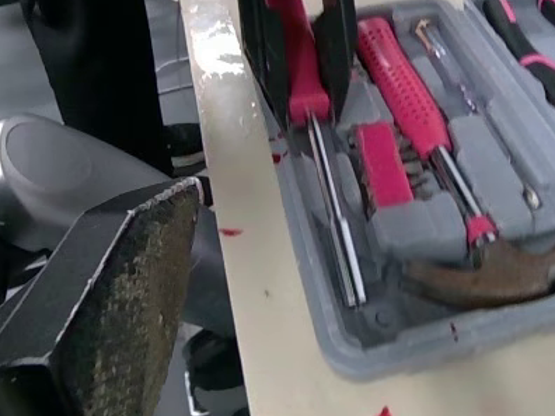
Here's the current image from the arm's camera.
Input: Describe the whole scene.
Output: A grey plastic case of hand tools, several with red or pink handles, lies open on a pale tabletop with small red flecks on it. Dark gripper jaws reach into the view from the left and the top. Beyond the table's edge, part of a person in dark trousers and dark shoes can be seen on a grey floor.
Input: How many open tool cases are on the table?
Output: There is one open tool case on the table.
Input: What's the range from the camera to the tool case at (449, 342)? Reply in plain English.
Output: Seen from the camera, the tool case at (449, 342) lies at a depth of 18.2 cm.
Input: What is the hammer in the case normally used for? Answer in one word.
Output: Hammering
